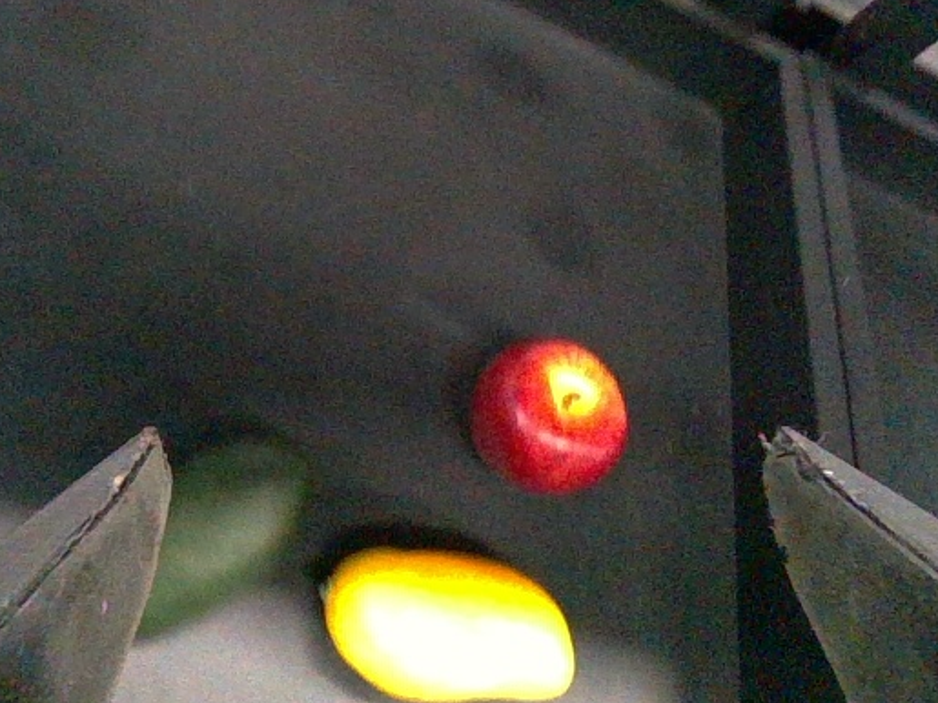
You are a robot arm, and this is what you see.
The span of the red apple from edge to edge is 3.4 in.
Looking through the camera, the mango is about 12.7 in away.
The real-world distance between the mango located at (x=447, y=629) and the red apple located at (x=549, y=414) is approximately 4.7 in.
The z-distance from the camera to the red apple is 15.0 in.
